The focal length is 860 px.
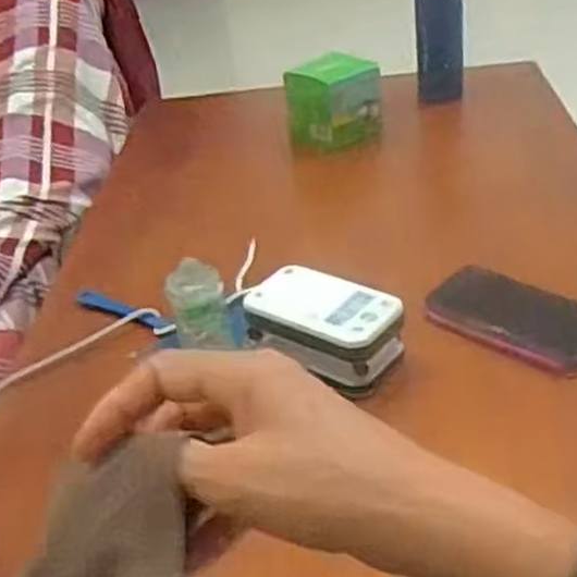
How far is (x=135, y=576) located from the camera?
0.302 metres

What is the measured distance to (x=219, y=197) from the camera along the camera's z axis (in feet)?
3.379

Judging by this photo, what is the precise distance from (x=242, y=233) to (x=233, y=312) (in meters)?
0.230

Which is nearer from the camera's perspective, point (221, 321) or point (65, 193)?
point (221, 321)

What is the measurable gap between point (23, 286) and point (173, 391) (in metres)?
0.810

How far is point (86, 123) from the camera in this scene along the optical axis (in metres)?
1.356

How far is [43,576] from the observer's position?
12.54 inches

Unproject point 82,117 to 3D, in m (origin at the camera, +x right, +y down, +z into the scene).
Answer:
(-0.316, -0.263, 1.349)

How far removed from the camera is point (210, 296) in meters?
0.705

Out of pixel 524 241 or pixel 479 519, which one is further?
pixel 524 241

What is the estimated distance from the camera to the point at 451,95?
121.4 cm

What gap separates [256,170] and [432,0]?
321 mm

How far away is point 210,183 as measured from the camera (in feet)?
3.477

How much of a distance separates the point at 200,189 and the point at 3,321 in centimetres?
28.0

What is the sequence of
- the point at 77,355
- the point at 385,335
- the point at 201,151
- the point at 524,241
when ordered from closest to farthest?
the point at 385,335, the point at 77,355, the point at 524,241, the point at 201,151

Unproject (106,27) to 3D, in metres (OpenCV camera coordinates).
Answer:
(-0.316, -0.452, 1.533)

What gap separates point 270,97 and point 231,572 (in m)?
0.959

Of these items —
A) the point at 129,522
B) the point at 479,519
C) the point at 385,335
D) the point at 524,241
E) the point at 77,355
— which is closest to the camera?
the point at 479,519

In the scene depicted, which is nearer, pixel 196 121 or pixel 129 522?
pixel 129 522

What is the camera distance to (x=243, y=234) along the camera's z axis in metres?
0.949

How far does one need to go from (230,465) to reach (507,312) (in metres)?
0.497

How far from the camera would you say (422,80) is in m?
1.197

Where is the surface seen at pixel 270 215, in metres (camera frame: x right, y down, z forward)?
(-0.021, -0.086, 1.014)
